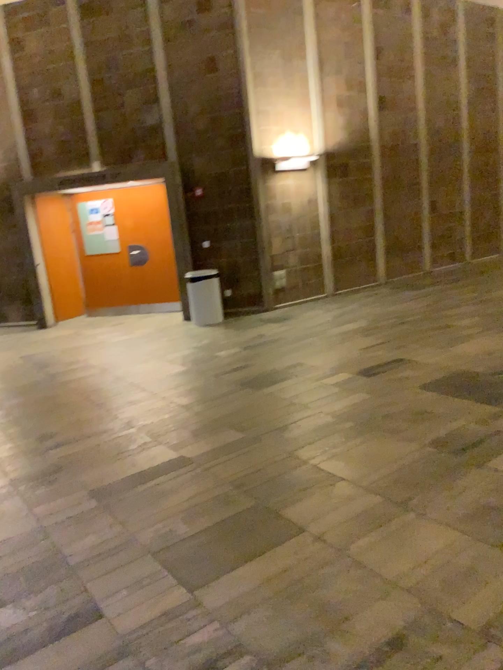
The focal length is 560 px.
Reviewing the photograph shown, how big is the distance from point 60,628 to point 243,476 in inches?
48.8

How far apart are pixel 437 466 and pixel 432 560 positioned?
31.9 inches

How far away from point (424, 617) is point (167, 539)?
1.14 meters

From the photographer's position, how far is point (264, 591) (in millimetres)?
2102

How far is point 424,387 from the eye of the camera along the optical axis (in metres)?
4.09

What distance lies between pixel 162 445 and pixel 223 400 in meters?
0.83

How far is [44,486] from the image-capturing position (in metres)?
3.17

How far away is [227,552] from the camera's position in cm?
237

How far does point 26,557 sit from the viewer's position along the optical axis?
250 cm

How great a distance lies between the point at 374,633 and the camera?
1.85 meters

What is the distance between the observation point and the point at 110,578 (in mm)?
2273

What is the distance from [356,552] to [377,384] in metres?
2.12

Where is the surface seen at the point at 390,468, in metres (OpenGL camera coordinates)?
(0.74, -0.75, -2.96)

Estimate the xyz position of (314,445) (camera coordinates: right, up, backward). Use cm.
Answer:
(39, -71, -336)

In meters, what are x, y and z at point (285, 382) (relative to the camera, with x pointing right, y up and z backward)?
(0.29, -0.45, -4.56)

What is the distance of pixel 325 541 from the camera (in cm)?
237

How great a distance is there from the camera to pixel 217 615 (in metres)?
2.01
